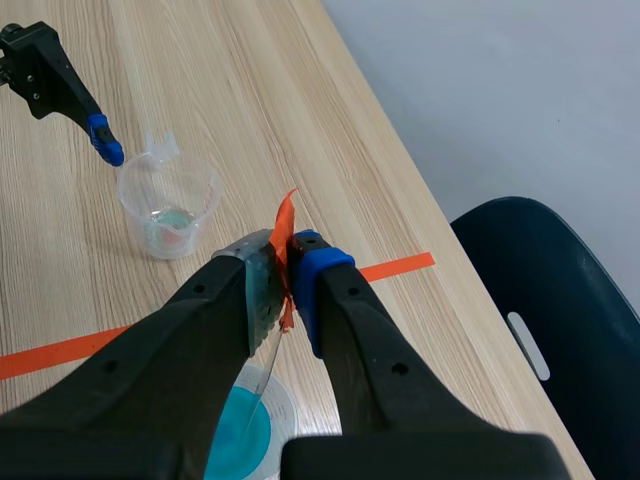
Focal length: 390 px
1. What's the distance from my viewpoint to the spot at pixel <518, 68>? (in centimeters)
Roughly 87 centimeters.
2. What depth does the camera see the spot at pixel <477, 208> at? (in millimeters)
Roughly 640 millimeters.
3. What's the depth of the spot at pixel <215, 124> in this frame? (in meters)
Roughly 0.55 meters.
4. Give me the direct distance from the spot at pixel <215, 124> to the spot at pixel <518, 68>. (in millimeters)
Roughly 703 millimeters.
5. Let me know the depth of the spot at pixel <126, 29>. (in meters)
Roughly 0.58 meters.
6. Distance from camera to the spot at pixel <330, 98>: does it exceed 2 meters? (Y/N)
N.
